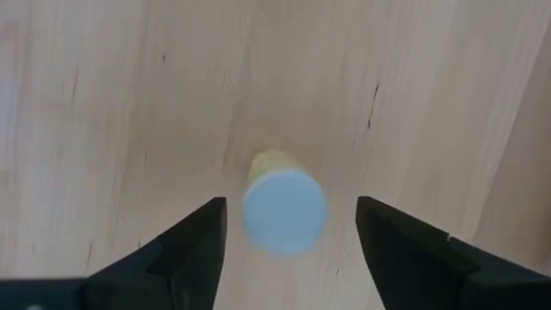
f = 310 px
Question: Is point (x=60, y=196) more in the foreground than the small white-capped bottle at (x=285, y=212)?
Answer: Nope

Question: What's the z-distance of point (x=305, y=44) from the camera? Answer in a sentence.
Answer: The camera is 14.8 cm from point (x=305, y=44).

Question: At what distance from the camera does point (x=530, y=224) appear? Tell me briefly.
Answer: Close to 16.9 cm.

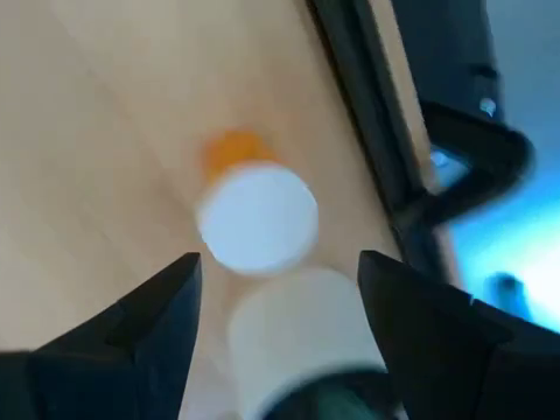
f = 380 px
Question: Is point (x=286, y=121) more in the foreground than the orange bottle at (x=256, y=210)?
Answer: Nope

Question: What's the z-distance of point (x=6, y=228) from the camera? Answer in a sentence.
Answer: The camera is 18.7 cm from point (x=6, y=228).

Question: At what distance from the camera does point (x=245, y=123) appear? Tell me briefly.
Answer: Close to 19.4 cm.

